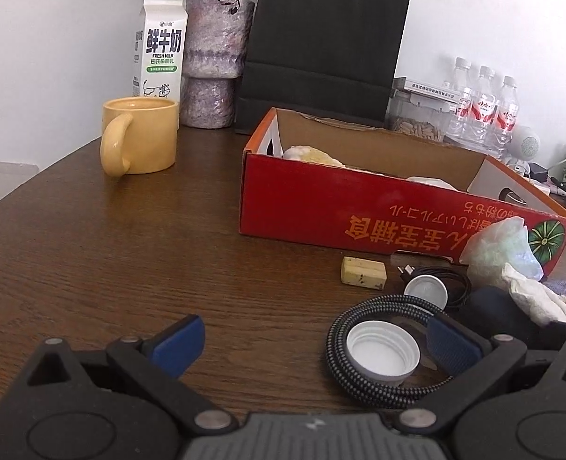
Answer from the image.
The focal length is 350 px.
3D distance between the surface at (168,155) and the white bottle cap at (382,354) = 33.0 centimeters
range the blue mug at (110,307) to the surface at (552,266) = not found
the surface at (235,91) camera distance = 59.0 centimeters
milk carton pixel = (160,45)
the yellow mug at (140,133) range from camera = 35.0 centimeters
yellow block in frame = true
